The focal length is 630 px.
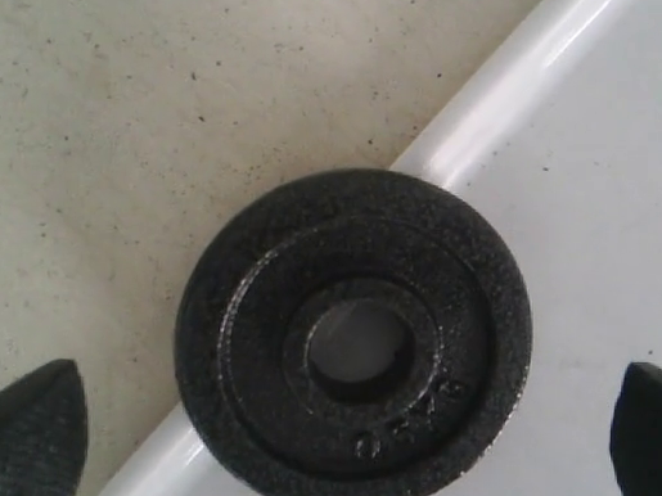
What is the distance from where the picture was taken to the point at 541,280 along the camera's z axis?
18.0 centimetres

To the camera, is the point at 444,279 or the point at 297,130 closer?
the point at 444,279

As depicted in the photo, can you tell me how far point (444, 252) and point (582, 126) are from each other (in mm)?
59

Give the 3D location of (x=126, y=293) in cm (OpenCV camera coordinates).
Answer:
(-5.8, 1.3, 18.4)

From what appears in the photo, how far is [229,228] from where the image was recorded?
5.98 inches

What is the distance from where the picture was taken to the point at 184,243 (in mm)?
182

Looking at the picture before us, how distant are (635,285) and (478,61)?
0.257 ft

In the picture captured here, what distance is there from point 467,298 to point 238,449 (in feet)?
0.224

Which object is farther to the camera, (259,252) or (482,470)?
(482,470)

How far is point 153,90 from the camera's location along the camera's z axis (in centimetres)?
17.9

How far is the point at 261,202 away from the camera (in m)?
0.152

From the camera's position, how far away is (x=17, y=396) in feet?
0.331

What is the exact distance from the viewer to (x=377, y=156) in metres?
0.179

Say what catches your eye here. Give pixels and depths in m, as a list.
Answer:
- black plate (354, 342): 0.174 m

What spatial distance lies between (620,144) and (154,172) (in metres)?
0.132

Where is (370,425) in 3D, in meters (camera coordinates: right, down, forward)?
(0.010, 0.045, 0.163)

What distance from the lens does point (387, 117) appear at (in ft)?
0.584
